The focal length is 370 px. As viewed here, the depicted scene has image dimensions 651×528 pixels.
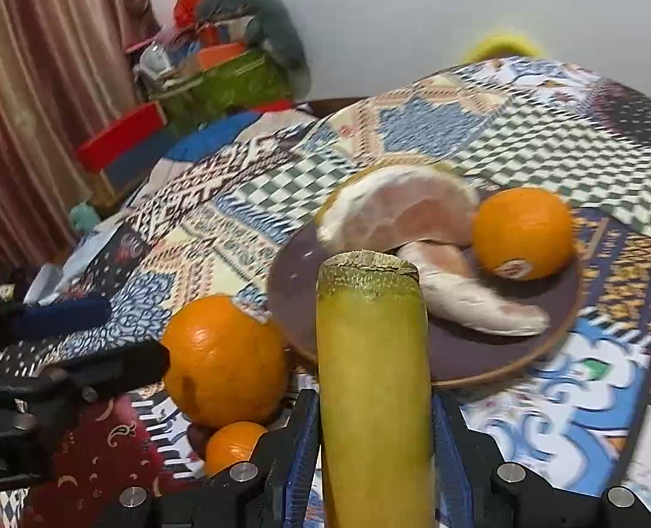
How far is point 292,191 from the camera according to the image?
13.56 inches

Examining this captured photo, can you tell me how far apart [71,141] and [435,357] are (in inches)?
75.41

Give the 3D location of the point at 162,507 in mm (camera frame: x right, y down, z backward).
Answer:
(-39, 52, -65)

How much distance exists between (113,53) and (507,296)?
77.00 inches

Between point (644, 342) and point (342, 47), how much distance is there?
62.70 inches

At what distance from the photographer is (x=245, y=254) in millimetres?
279

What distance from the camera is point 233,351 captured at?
0.497ft

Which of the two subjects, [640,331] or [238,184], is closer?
[640,331]

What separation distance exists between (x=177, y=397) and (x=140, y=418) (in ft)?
0.213

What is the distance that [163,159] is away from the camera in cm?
95.1

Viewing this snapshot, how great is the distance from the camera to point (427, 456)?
0.314ft

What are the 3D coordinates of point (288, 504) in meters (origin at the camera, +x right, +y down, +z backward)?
(-0.009, 0.049, -0.066)

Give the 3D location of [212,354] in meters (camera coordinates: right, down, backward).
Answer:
(-0.049, 0.037, -0.151)

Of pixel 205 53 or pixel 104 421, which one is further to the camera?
pixel 205 53

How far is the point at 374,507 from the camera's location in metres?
0.087

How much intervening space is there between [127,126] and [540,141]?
1.066 meters

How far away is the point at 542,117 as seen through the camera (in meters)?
0.370

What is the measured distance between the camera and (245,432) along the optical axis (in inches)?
5.65

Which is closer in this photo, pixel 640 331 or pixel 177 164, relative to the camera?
pixel 640 331

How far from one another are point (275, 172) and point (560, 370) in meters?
0.301

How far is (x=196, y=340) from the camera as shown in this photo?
0.155 m

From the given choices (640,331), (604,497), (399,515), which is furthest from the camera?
(640,331)

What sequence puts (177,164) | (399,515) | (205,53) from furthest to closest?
1. (205,53)
2. (177,164)
3. (399,515)
